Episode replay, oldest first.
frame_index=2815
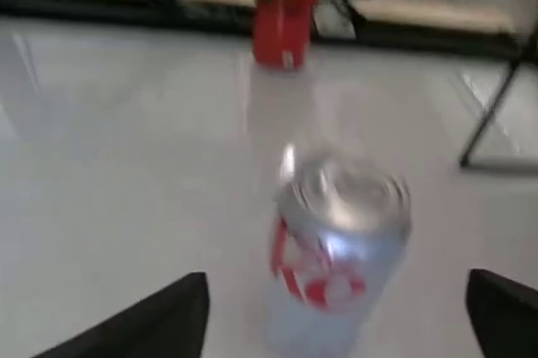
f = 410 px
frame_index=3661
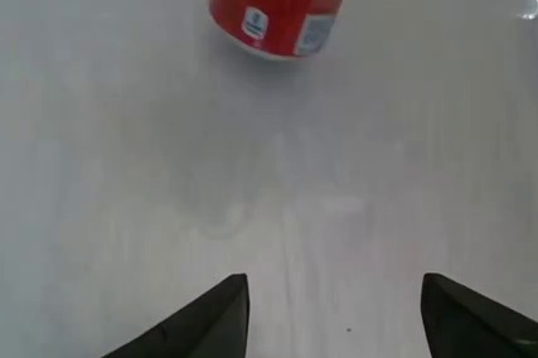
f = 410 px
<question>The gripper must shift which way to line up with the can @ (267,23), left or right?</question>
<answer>Left.</answer>
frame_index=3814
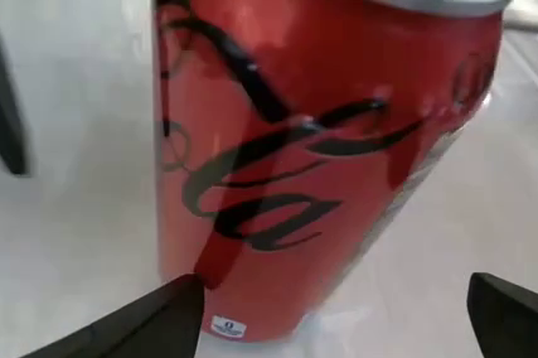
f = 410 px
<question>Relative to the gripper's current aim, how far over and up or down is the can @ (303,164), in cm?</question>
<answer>1.0 cm to the left and 4.1 cm up.</answer>
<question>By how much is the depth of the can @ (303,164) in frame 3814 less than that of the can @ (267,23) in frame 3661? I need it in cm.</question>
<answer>12.4 cm.</answer>
